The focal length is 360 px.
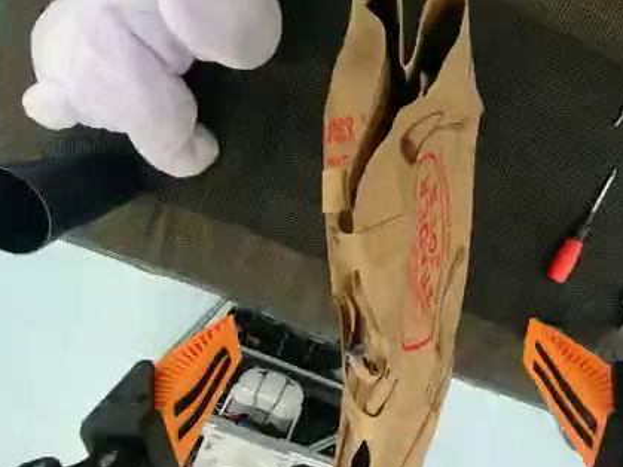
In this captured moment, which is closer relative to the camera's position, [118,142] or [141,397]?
[141,397]

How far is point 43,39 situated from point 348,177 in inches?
14.09

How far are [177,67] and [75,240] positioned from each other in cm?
33.3

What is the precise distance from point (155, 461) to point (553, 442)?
1.77 m

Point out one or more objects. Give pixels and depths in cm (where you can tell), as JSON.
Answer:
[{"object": "slim red-handled screwdriver", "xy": [567, 258], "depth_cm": 43.8}, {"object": "dark table", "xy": [533, 73], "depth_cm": 40.9}, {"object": "tall brown printed bag", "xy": [434, 198]}]

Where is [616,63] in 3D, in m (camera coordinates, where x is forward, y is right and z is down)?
(0.383, 0.377, -0.215)

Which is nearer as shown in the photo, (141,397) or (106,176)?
(141,397)

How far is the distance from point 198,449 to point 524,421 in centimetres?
126.2

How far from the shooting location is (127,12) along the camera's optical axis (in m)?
0.35

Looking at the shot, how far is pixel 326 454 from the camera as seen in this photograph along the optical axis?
82.0 centimetres

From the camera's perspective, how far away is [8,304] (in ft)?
4.86

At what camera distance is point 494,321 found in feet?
1.67

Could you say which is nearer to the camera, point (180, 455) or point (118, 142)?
point (180, 455)

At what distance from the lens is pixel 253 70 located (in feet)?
1.58

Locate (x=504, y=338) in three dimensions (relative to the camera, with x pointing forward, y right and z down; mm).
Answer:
(514, 307, 168)

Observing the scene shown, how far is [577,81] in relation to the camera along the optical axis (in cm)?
39.9

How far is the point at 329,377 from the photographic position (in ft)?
3.66

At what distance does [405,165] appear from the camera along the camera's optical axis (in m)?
0.22
